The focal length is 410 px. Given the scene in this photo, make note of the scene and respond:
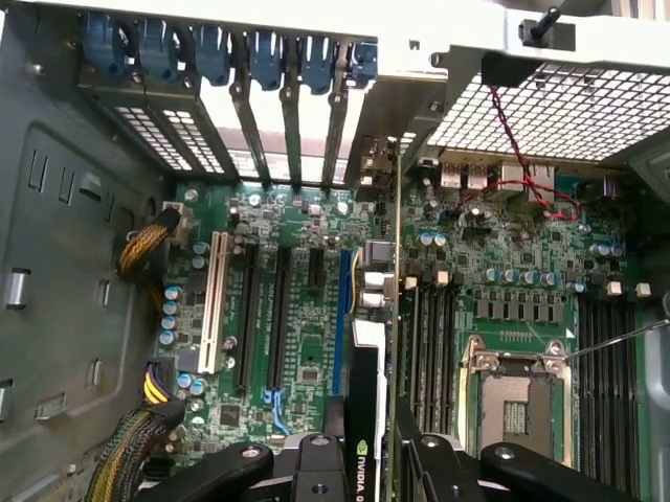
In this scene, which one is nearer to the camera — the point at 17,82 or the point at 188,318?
the point at 17,82

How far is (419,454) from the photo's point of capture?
9.2 centimetres

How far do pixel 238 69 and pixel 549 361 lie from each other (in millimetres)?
253

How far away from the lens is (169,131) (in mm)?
200

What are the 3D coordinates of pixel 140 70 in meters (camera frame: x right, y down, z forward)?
(-0.077, -0.074, 0.163)

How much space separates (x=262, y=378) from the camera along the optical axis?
25.8 centimetres

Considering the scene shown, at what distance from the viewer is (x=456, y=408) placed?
263 mm

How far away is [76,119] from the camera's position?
0.548ft

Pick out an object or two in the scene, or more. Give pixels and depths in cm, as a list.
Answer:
- green-and-white logo [363, 450]: 11.5 cm

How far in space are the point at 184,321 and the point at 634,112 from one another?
0.267m

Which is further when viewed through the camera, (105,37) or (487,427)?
(487,427)

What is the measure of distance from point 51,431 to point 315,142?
0.564 feet

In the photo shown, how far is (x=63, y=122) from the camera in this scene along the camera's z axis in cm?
15.8

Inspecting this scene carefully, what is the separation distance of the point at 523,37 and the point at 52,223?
0.182m

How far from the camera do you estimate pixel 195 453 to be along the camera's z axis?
0.819 feet

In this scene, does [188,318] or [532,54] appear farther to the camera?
[188,318]

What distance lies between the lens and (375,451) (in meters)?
0.115

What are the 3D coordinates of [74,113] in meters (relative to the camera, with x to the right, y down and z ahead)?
(-0.105, -0.058, 0.165)
